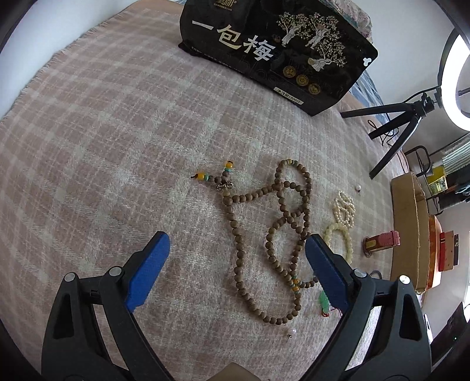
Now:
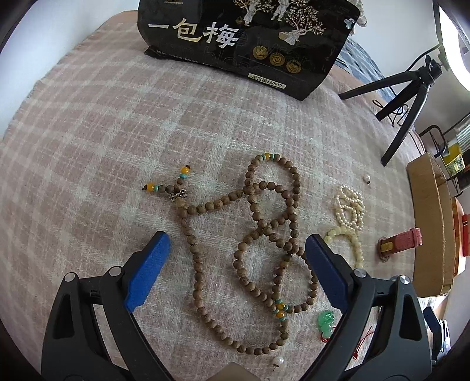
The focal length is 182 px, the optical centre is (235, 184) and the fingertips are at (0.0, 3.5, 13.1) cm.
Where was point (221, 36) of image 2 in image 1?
[259, 49]
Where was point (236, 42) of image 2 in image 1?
[270, 58]
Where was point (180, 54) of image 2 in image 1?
[216, 56]
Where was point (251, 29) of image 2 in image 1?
[286, 50]
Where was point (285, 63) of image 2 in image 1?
[307, 85]
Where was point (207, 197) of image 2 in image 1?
[245, 190]
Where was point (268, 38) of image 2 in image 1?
[299, 61]
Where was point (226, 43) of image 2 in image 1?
[262, 57]
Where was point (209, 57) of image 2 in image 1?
[243, 66]
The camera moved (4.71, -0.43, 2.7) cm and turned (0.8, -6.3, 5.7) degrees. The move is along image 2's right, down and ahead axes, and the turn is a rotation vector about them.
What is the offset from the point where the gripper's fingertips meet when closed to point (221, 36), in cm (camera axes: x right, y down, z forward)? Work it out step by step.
Match in image 1: (259, 49)
Lens distortion: too large to triangulate
Depth: about 14.8 cm
Right of the camera: about -1.5 cm
Down from the camera: about -16.2 cm
From the fingertips = (right, down, depth) - fingertips = (-1.5, -16.2, 14.8) - (0.0, 3.5, 13.1) = (-1.5, -19.7, 1.7) cm
Is that point where the fingertips would close? no
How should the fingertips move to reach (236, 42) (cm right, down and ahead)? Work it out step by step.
Match in image 1: (270, 58)
Lens distortion: too large to triangulate
Depth: about 15.3 cm
Right of the camera: about 0.1 cm
Down from the camera: about -15.5 cm
From the fingertips = (right, down, depth) - fingertips = (0.1, -15.5, 15.3) - (0.0, 3.5, 13.1) = (0.1, -19.0, 2.2) cm
Is that point where the fingertips would close? no
